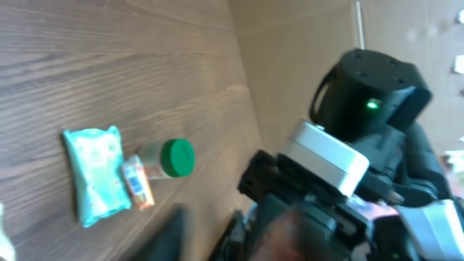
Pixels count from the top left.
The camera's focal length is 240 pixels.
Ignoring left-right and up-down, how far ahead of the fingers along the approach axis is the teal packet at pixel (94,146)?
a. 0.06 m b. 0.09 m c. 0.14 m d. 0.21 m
d
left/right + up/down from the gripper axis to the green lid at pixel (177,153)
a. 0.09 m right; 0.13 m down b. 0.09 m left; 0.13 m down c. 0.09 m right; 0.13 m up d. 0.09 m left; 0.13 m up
b
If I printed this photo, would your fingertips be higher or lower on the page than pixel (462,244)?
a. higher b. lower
a
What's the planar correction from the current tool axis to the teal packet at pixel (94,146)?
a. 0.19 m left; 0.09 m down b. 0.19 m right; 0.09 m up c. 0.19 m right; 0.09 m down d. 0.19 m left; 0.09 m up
a
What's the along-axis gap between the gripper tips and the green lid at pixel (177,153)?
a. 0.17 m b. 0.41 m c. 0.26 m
c
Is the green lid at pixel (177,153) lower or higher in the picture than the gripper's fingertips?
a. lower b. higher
b
